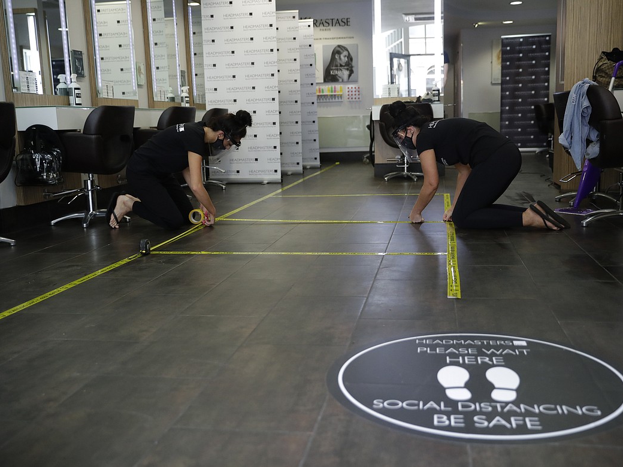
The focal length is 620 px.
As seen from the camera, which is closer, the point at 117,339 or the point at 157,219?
the point at 117,339

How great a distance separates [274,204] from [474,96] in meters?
10.9

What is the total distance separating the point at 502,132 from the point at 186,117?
33.2 ft

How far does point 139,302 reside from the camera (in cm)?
314

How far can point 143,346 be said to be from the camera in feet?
8.18

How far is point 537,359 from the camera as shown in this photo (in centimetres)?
216

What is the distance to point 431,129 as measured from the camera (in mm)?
4570

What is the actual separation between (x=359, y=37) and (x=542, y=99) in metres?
5.38

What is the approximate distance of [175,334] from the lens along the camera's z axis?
8.59 feet

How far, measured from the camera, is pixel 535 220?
183 inches

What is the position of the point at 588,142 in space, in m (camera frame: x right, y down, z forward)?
(2.20, -0.72, 4.90)

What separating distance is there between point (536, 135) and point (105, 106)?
1277 centimetres

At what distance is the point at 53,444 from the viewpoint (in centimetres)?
174

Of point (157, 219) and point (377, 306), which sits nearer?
point (377, 306)

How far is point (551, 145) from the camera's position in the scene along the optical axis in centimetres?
1046

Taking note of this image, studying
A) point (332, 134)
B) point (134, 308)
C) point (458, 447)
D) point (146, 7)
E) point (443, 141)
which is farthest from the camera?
point (332, 134)

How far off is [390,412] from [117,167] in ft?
15.1

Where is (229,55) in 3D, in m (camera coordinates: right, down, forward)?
(-1.18, -2.57, 9.01)

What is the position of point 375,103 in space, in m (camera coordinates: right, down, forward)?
(0.97, -1.94, 9.30)

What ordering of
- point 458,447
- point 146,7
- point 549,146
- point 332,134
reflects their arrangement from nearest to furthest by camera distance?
point 458,447 < point 146,7 < point 549,146 < point 332,134

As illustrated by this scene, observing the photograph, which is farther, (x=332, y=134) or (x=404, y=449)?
(x=332, y=134)

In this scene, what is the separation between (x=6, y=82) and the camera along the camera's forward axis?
18.3ft

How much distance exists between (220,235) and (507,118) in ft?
40.9
